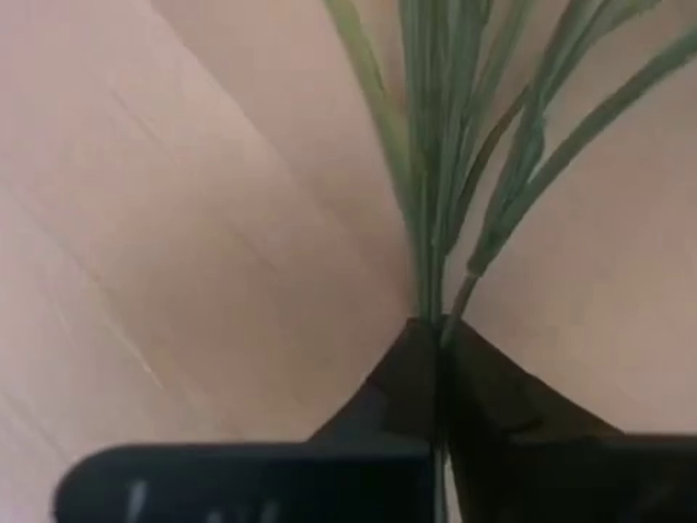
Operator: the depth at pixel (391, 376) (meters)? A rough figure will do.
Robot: Pixel (391, 376) sits about 0.07 m away.
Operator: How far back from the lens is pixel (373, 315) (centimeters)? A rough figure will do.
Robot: Depth: 11 cm.
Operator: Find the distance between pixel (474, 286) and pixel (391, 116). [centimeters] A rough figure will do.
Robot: Straight line: 4 cm.
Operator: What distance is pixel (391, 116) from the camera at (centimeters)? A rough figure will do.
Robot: Depth: 10 cm.
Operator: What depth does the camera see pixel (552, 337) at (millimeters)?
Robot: Its depth is about 113 mm.
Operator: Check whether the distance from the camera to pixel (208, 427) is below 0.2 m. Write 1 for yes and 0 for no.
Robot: 1
